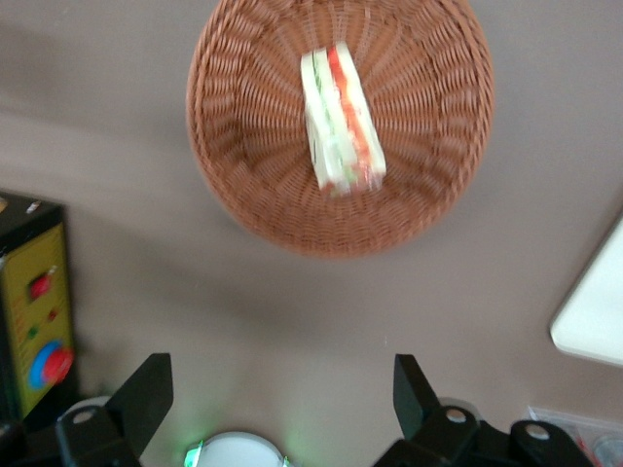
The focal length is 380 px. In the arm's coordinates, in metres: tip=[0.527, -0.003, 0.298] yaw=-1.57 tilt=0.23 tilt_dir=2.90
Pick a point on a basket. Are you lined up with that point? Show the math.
Basket: pixel (234, 146)
Spot straight below the gripper: (315, 188)
Offset right in the image ≈ -0.090 m
Offset up in the image ≈ 0.049 m
Image right, in the arm's axes = (cos(yaw), sin(yaw)) = (cos(-1.57), sin(-1.57)) = (0.001, -1.000)
Image up, in the arm's axes = (-sin(yaw), cos(yaw)) = (1.000, 0.001)
Move = offset right × image right + offset up × image up = -0.090 × (0.001, -1.000) + 0.049 × (1.000, 0.001) = (0.049, 0.090) m
Goal = tip + move = (0.527, -0.003) + (0.049, 0.090) = (0.576, 0.087) m
Distance to move = √(0.049² + 0.090²) = 0.102 m
Lined up (within 0.02 m)? 0.102 ≥ 0.02, so no
